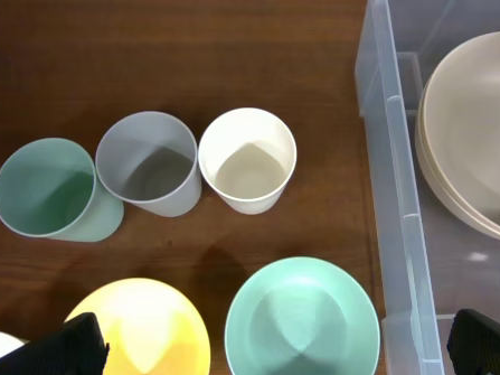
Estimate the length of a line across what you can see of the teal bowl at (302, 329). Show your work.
Actual size ≈ 12.3 cm
Edge pixels: (225, 330), (378, 330)
Apparent size = 378 − 225 = 153 px
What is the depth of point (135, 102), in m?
0.39
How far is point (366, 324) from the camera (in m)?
0.30
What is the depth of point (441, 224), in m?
0.35
